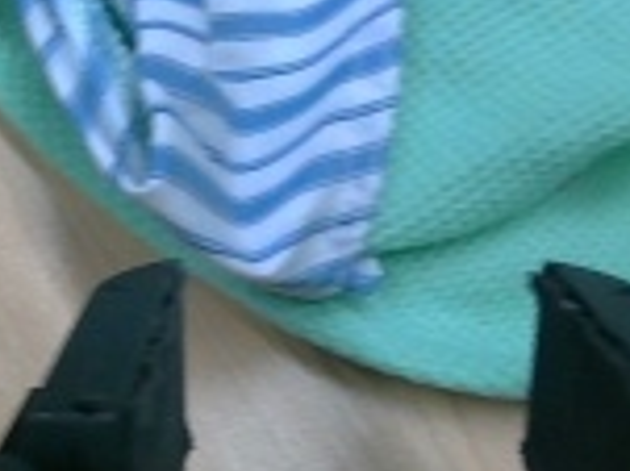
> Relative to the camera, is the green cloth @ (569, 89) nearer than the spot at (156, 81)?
no
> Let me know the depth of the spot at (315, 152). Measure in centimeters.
I'd say 14.1 centimeters.
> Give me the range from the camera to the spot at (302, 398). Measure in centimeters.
14.2 centimeters.
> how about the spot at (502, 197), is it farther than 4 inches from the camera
yes
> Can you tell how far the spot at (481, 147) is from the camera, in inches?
5.9 inches.
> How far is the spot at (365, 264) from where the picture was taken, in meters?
I'd estimate 0.143 meters.
